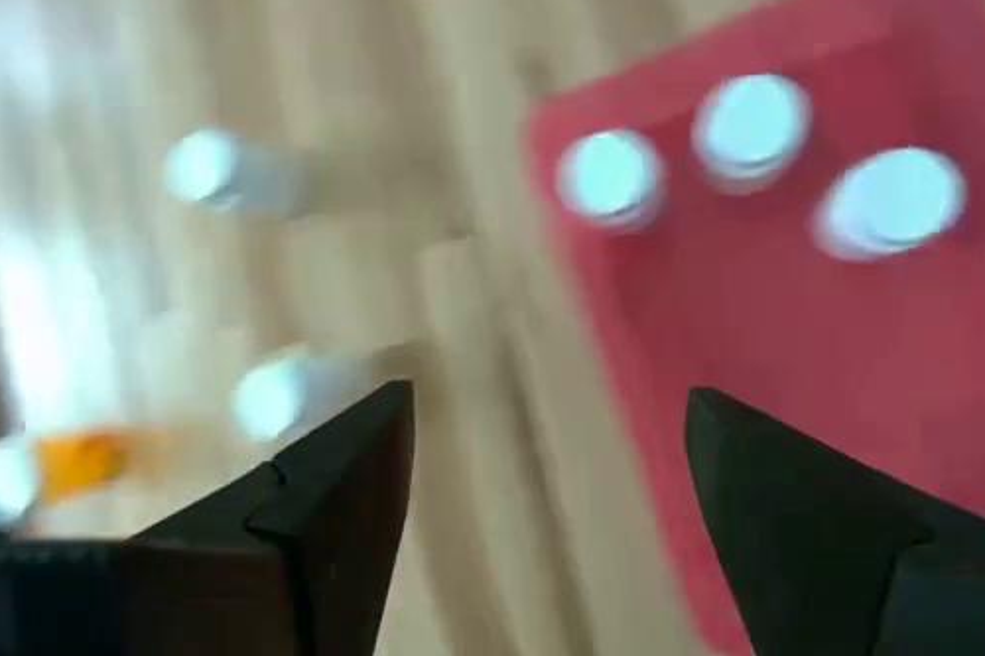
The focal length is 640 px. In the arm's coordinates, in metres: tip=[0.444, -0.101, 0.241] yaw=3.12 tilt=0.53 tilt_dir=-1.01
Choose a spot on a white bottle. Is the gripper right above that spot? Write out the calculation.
White bottle: at (895, 203)
Where the gripper would land: (663, 383)
Offset right in the picture ≈ 0.092 m
Offset up in the picture ≈ 0.070 m
Picture right, in the arm's axes = (cos(yaw), sin(yaw)) = (cos(3.12), sin(3.12)) = (-1.000, 0.022)
Picture up, in the arm's axes = (-sin(yaw), cos(yaw)) = (-0.022, -1.000)
Move = offset right * picture right + offset up * picture up = 0.092 * (-1.000, 0.022) + 0.070 * (-0.022, -1.000) = (-0.094, -0.068) m
Goal = tip + move = (0.444, -0.101) + (-0.094, -0.068) = (0.350, -0.169) m
Length of the move = sqrt((-0.094)^2 + (-0.068)^2) = 0.116 m
Lined up (within 0.02 m)? 0.116 >= 0.02, so no
